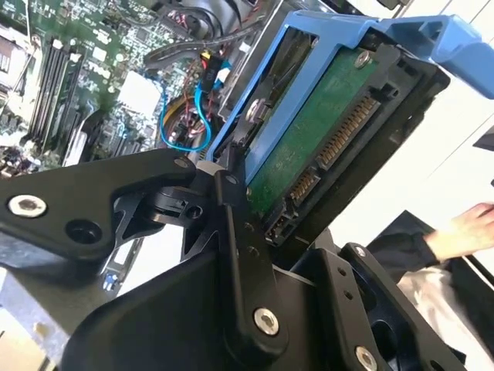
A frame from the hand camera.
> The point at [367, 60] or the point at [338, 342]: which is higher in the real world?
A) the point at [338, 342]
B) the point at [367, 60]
A
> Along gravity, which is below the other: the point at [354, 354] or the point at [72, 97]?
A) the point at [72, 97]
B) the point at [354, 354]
A
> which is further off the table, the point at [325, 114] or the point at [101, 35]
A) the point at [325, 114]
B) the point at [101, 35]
A
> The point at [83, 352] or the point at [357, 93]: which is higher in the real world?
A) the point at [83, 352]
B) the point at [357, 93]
A
